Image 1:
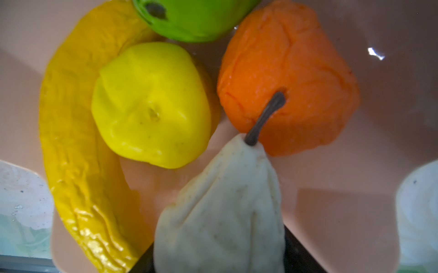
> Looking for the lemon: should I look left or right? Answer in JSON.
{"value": "left"}
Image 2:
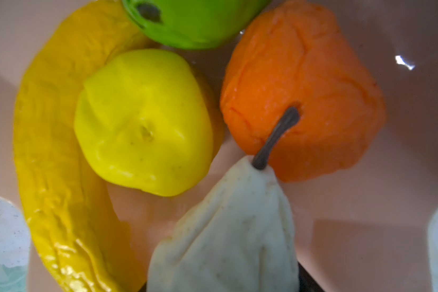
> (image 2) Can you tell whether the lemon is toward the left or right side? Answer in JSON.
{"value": "left"}
